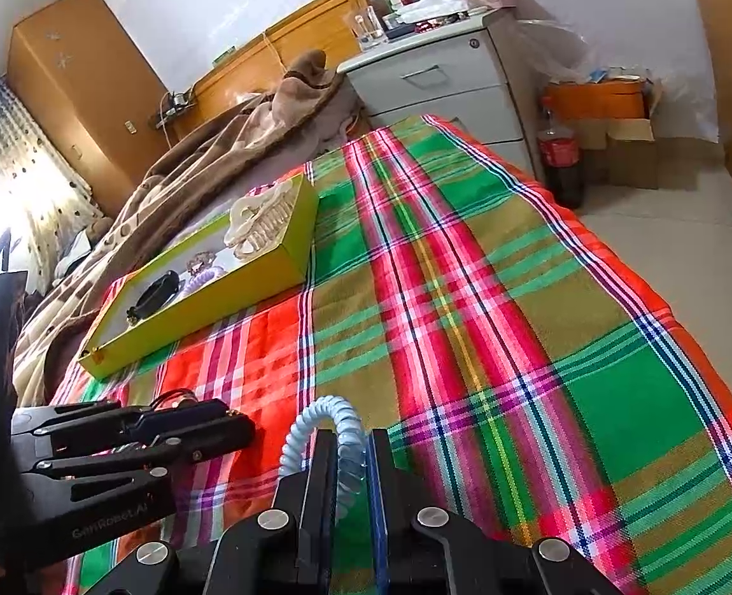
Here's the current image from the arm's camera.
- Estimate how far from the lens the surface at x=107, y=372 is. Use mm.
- 336 millimeters
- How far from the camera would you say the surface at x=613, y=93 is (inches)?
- 31.4 inches
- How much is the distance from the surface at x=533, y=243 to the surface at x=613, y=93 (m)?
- 0.986 meters
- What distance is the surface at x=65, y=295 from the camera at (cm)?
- 103.0 centimeters
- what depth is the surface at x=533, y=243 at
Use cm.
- 20.1 centimeters
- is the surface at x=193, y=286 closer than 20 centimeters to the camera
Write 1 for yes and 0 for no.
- 0
